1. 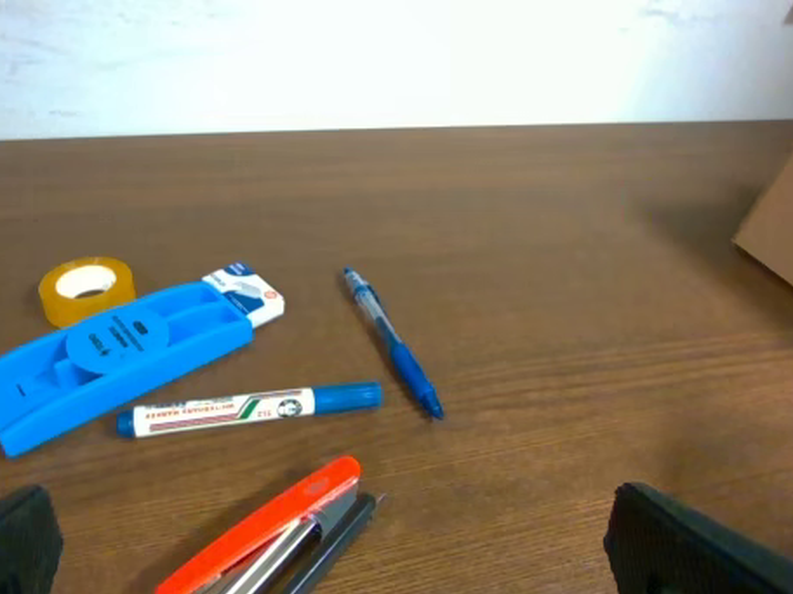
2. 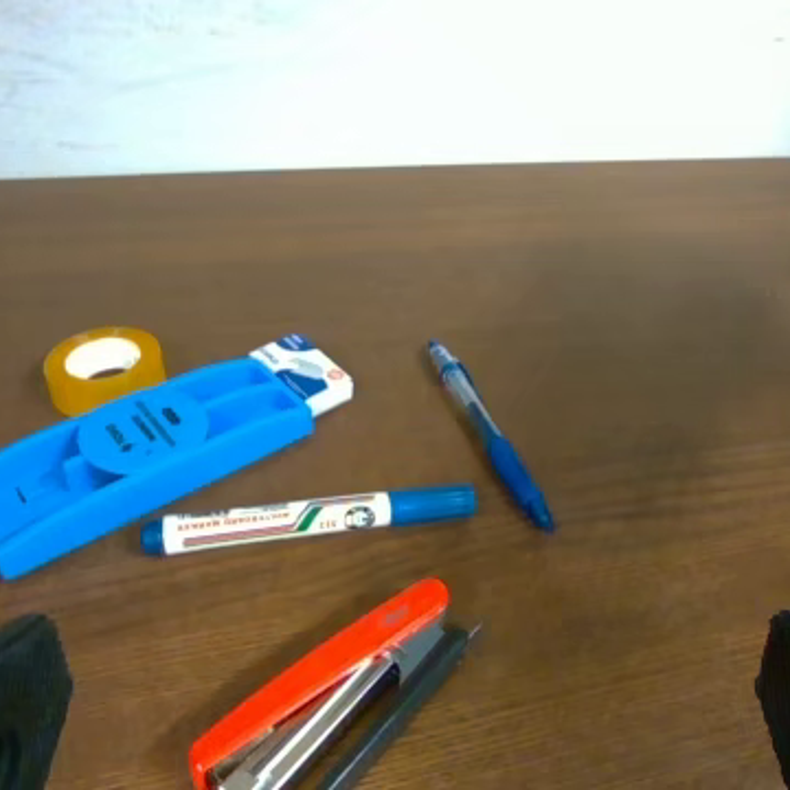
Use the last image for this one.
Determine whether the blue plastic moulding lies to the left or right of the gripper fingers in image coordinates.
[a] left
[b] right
[a] left
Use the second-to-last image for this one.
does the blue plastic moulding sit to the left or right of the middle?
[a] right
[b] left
[b] left
